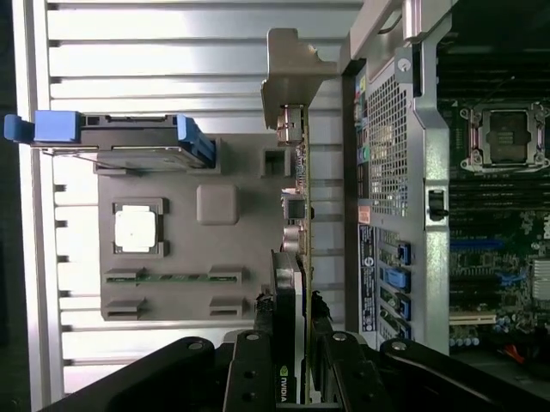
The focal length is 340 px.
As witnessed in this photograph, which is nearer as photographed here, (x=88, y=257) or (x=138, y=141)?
(x=138, y=141)

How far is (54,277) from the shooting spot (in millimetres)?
379

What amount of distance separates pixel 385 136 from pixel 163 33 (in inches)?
10.67

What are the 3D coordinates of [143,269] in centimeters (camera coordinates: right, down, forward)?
(-14.4, 6.6, 36.9)

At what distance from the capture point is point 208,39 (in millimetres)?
376

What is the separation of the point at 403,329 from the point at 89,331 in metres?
0.339

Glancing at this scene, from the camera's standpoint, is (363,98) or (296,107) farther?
(363,98)

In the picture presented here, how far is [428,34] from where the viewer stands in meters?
0.225

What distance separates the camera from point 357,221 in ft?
1.208

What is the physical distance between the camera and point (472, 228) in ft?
1.219

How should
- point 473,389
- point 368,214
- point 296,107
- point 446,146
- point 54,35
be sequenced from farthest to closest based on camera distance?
1. point 54,35
2. point 368,214
3. point 446,146
4. point 296,107
5. point 473,389

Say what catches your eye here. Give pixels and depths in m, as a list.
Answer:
- gpu (302, 241): 0.149 m

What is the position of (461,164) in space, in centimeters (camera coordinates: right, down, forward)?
(20.6, -5.0, 36.8)

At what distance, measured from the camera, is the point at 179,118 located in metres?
0.216

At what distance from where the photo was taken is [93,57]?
0.374 m

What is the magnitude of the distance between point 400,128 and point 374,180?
0.069m

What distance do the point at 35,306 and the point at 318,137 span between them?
373mm

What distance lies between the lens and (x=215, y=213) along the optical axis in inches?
9.32
